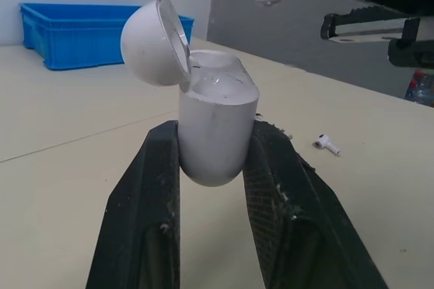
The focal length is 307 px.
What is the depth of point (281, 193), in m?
0.062
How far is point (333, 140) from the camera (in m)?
0.357
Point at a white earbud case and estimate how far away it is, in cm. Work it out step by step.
Position in the image: (215, 122)
Endpoints: (150, 1), (241, 168)
Span in pixels = √((241 − 150)² + (168 − 1)²) = 190 px
Physical span ≈ 5.0 cm
Depth = focal length × physical span / span in pixels = 307 × 5.0 / 190 = 8.1 cm
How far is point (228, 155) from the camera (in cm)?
7.9
